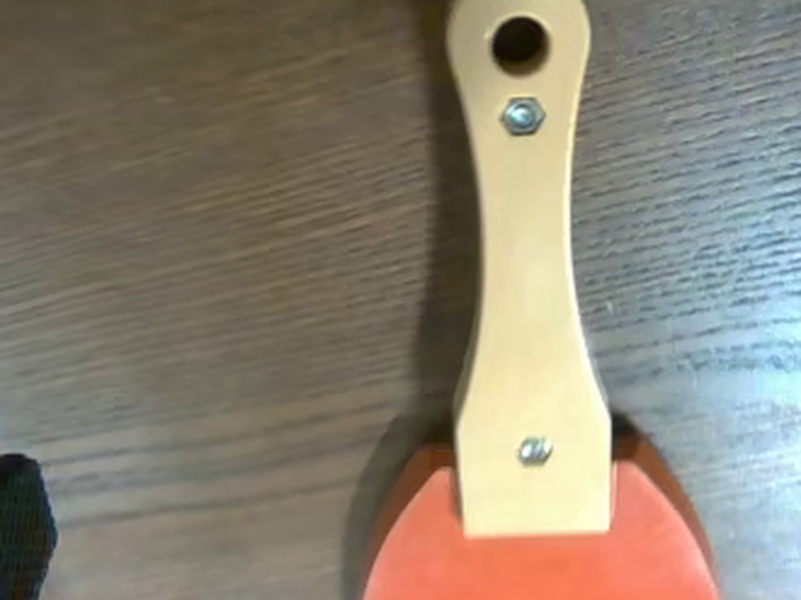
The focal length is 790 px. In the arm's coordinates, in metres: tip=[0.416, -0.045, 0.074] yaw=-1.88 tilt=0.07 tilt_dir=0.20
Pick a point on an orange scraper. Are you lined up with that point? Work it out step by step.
Orange scraper: pixel (540, 547)
Where the gripper would land: (431, 227)
Gap right in the image: about 0.027 m
Gap up in the image: about -0.079 m
Image right, in the arm's axes = (cos(yaw), sin(yaw)) = (cos(-1.88), sin(-1.88)) = (-0.304, -0.953)
Image up, in the arm's axes = (-sin(yaw), cos(yaw)) = (0.953, -0.304)
Move = gap right * image right + gap up * image up = 0.027 * (-0.304, -0.953) + (-0.079) * (0.953, -0.304) = (-0.083, -0.002) m
Target = tip + move = (0.416, -0.045) + (-0.083, -0.002) = (0.333, -0.047) m
Length of the move = sqrt((-0.083)^2 + (-0.002)^2) = 0.083 m
Lined up (within 0.02 m)? 0.083 >= 0.02, so no
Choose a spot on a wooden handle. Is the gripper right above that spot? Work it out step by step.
Wooden handle: pixel (535, 431)
Where the gripper would land: (431, 227)
Gap right in the image: about 0.024 m
Gap up in the image: about -0.041 m
Image right, in the arm's axes = (cos(yaw), sin(yaw)) = (cos(-1.88), sin(-1.88)) = (-0.304, -0.953)
Image up, in the arm's axes = (-sin(yaw), cos(yaw)) = (0.953, -0.304)
Move = gap right * image right + gap up * image up = 0.024 * (-0.304, -0.953) + (-0.041) * (0.953, -0.304) = (-0.046, -0.010) m
Target = tip + move = (0.416, -0.045) + (-0.046, -0.010) = (0.370, -0.055) m
Length of the move = sqrt((-0.046)^2 + (-0.010)^2) = 0.047 m
Lined up (within 0.02 m)? 0.047 >= 0.02, so no
